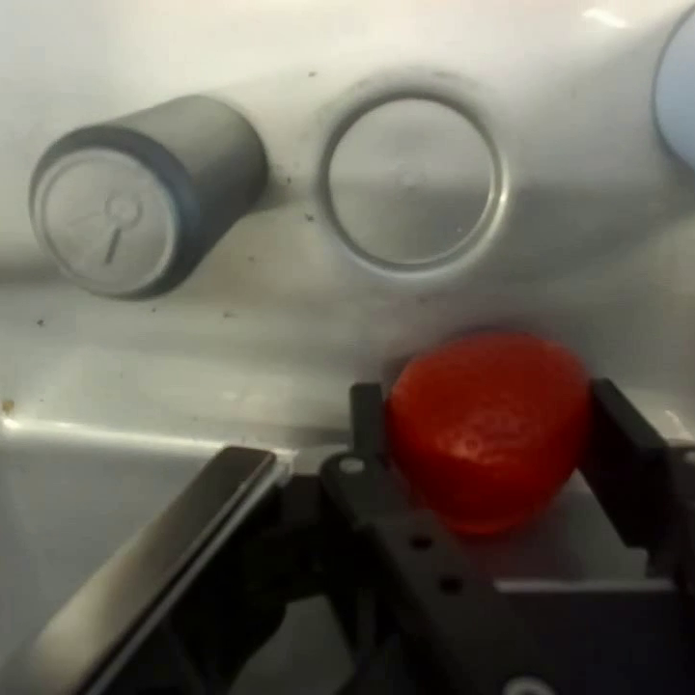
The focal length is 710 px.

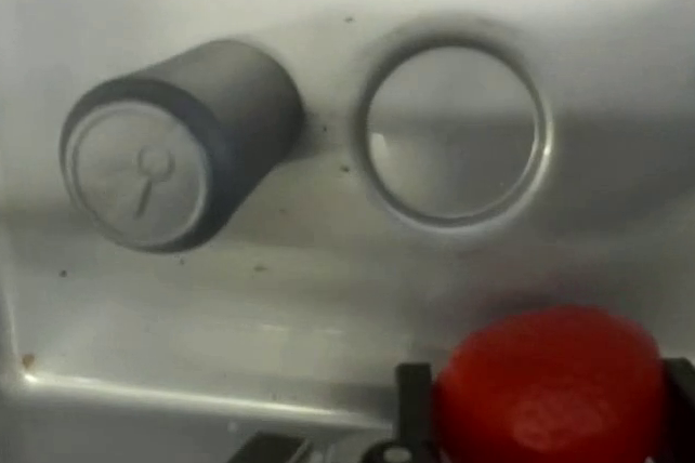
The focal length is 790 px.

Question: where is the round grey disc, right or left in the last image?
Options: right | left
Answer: left

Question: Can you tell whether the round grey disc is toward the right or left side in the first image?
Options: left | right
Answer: left

